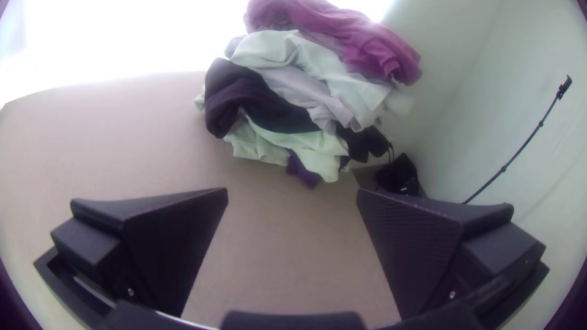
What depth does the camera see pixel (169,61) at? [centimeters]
~48.8 centimeters.
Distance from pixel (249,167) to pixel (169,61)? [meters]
~0.420 meters.
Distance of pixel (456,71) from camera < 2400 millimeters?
Yes.
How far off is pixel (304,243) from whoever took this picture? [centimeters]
~25.9 centimeters.
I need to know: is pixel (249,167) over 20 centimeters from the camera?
Yes.
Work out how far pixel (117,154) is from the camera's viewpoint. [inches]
~10.2 inches.
